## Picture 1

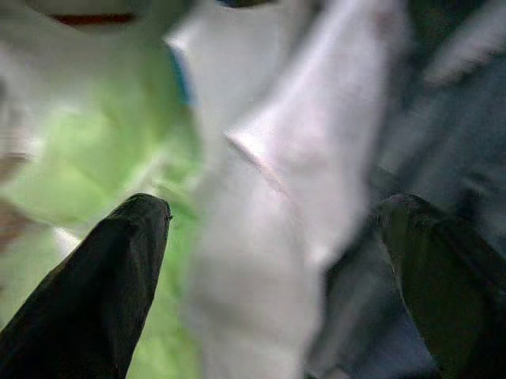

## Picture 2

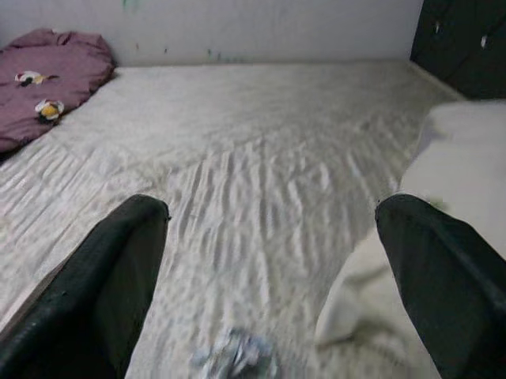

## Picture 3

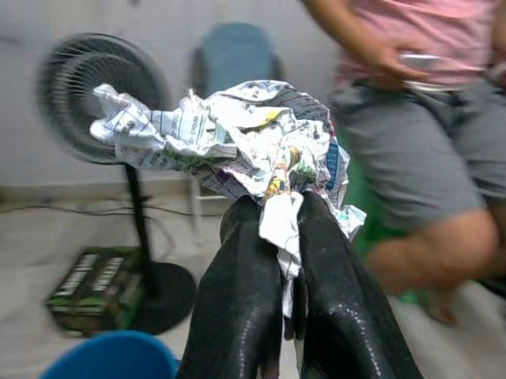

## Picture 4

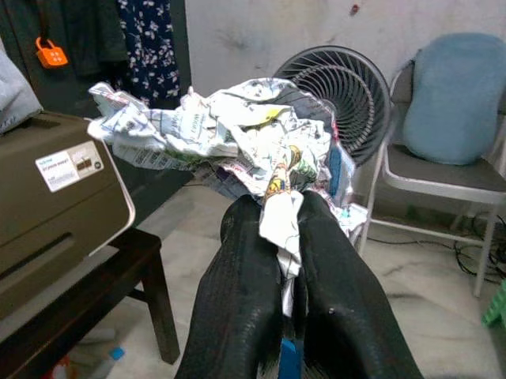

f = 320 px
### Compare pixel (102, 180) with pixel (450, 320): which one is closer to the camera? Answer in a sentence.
Pixel (102, 180) and pixel (450, 320) differ in depth, and the closer of them is pixel (102, 180).

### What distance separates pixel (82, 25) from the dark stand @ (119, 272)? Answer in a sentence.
The straight-line distance between pixel (82, 25) and the dark stand @ (119, 272) is 0.764 m.

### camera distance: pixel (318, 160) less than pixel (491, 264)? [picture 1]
no

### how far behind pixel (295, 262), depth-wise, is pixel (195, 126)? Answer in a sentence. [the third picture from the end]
How much farther pixel (195, 126) is than pixel (295, 262) from the camera: 0.387 m.

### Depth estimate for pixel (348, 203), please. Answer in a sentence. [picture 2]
Pixel (348, 203) is at a depth of 0.604 m.

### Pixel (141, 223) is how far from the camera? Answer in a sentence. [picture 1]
Pixel (141, 223) has a depth from the camera of 0.077 m.

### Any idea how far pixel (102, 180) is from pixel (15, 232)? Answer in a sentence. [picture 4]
Pixel (102, 180) and pixel (15, 232) sit about 0.147 m from each other.

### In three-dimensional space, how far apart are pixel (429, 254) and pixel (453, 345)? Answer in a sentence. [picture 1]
The straight-line distance between pixel (429, 254) and pixel (453, 345) is 0.019 m.

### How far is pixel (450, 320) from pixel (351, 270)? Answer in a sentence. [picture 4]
Pixel (351, 270) lies at a distance from pixel (450, 320) of about 1.164 m.

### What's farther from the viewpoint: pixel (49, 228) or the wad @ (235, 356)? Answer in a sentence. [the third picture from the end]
Checking pixel (49, 228) against the wad @ (235, 356), the farther from the camera turns out to be pixel (49, 228).

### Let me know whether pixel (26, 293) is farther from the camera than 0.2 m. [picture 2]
yes

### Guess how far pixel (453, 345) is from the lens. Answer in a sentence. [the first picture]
In camera coordinates, pixel (453, 345) has a depth of 0.069 m.

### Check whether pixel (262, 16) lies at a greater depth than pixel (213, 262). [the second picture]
yes

